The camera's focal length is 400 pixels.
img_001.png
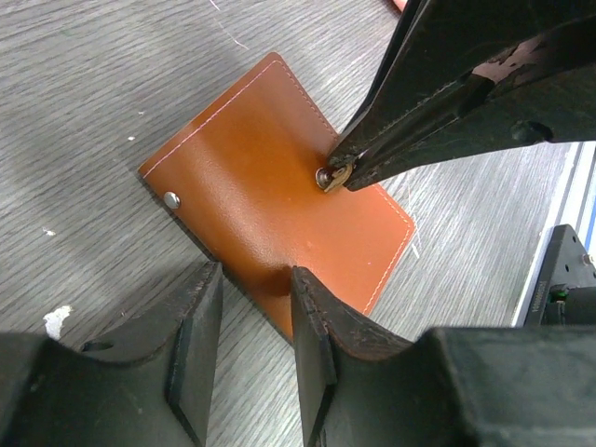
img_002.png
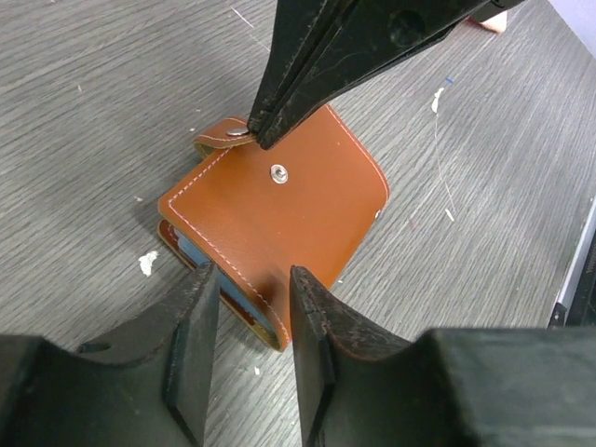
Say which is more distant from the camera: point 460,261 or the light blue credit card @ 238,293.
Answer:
point 460,261
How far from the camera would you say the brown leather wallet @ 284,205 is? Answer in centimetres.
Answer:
17.1
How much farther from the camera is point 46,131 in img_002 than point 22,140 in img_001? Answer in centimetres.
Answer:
3.4
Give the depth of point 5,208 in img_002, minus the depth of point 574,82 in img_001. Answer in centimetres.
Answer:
5.4
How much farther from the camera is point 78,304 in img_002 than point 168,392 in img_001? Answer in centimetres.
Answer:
7.2
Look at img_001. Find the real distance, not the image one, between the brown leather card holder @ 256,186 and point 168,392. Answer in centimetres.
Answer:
9.4
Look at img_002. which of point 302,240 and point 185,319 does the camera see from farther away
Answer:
point 302,240
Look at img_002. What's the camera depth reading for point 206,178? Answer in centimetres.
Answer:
15.3
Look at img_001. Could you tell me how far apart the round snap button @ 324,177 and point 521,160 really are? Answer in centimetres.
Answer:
27.2
